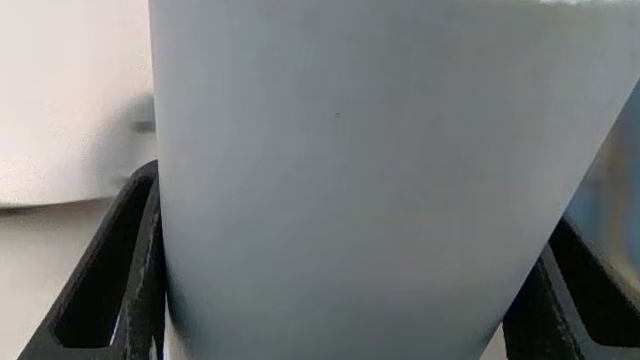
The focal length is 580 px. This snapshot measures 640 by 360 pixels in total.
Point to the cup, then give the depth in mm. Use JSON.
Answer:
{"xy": [377, 183], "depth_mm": 64}

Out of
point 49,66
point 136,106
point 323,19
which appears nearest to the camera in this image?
point 323,19

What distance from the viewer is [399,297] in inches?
2.99

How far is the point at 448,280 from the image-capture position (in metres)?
0.076

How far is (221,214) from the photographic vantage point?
7.3 centimetres

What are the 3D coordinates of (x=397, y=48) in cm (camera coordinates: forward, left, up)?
(5.5, -0.7, 1.2)

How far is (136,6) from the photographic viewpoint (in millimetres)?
192

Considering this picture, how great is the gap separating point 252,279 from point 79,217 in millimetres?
214

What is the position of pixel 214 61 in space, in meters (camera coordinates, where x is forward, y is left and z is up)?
(0.063, 0.012, 0.013)

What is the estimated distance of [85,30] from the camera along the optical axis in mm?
189

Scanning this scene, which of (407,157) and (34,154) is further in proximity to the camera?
(34,154)

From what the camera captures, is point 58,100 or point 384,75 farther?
point 58,100

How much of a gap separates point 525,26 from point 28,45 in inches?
6.90

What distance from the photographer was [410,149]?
0.061 meters

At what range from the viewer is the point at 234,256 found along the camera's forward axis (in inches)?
3.01

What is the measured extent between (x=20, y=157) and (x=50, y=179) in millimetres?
16

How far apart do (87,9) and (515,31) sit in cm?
16.6

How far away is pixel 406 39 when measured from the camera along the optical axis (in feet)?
0.178
